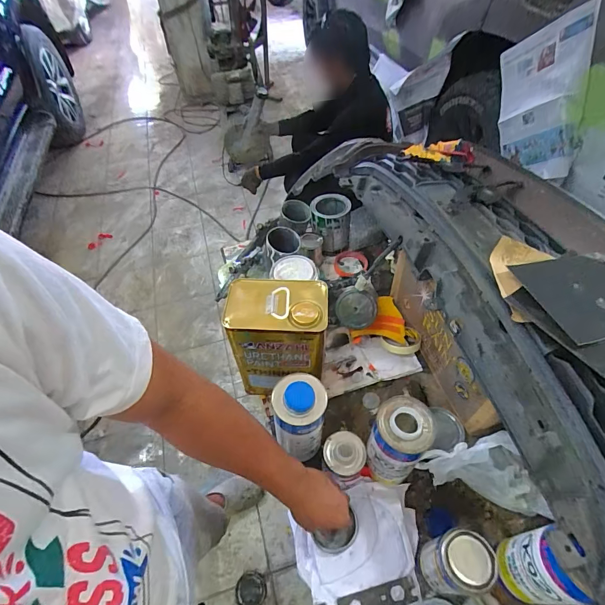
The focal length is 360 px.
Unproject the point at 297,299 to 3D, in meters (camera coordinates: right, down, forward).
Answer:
(-0.008, -0.005, 0.593)

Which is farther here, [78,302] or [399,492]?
[399,492]

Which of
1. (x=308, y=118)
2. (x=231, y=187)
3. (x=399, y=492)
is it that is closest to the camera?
(x=399, y=492)

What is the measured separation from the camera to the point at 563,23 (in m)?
1.341

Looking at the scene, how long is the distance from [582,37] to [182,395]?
1805mm

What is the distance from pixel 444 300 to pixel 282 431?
34.2 cm

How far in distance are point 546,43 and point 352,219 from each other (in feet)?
3.853

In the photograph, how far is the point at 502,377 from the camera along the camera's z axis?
495 mm

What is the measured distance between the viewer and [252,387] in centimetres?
72.7

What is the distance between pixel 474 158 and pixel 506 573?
2.975ft

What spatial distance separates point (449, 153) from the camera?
3.176 ft

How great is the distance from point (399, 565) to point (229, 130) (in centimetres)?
264.8

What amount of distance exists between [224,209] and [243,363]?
1938mm

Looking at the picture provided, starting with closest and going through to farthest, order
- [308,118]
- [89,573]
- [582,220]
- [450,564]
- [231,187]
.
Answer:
1. [89,573]
2. [450,564]
3. [582,220]
4. [308,118]
5. [231,187]

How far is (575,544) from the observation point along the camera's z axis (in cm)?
39.9

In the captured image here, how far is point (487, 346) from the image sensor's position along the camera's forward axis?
1.691ft

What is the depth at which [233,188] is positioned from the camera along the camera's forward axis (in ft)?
8.483

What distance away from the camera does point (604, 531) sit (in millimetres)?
388

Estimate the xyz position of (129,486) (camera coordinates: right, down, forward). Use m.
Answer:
(-0.196, 0.208, 0.402)

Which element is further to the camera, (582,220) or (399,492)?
(582,220)

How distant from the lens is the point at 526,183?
810 mm

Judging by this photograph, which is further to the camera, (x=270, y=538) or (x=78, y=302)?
(x=270, y=538)

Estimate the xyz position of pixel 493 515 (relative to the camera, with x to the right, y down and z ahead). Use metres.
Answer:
(0.328, 0.367, 0.613)
